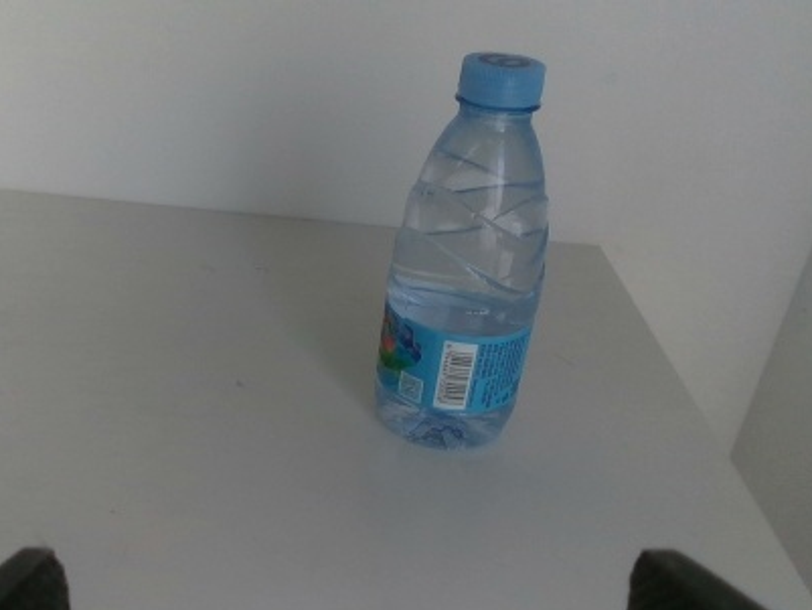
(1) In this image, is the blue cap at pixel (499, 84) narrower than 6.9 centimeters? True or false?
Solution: true
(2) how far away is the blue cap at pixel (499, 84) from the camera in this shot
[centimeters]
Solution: 34.5
